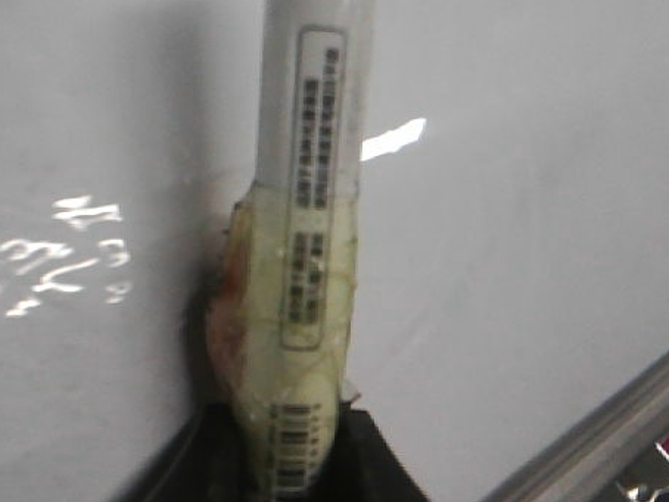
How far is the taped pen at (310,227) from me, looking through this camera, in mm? Roughly 96 millimeters from the viewpoint.
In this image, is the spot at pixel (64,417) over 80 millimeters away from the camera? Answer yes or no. Yes
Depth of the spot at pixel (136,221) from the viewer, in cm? Maybe 11.6 centimeters.
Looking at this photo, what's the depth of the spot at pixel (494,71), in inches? Estimated at 6.7 inches.
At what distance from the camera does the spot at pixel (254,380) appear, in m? Maybe 0.103 meters.
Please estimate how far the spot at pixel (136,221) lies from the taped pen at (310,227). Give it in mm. Roughly 35 millimeters.
